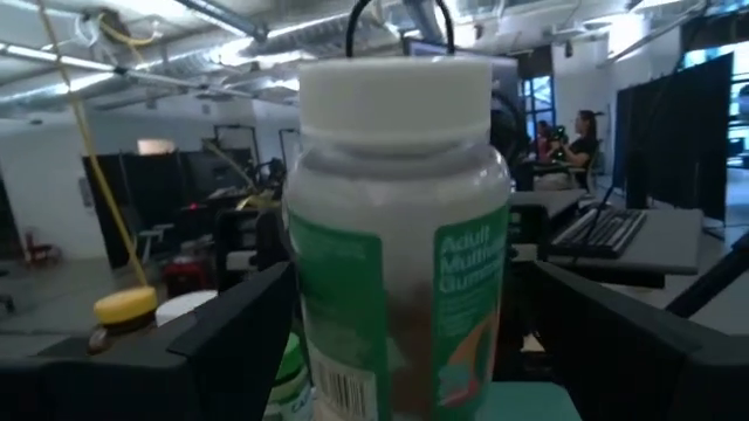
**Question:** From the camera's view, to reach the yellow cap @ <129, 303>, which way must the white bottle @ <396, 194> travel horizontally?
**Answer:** left

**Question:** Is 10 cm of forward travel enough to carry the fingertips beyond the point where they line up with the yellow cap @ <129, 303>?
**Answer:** no

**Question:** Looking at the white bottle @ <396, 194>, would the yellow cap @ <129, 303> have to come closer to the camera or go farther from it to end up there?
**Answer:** closer

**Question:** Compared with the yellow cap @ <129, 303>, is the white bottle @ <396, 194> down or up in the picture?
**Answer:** up

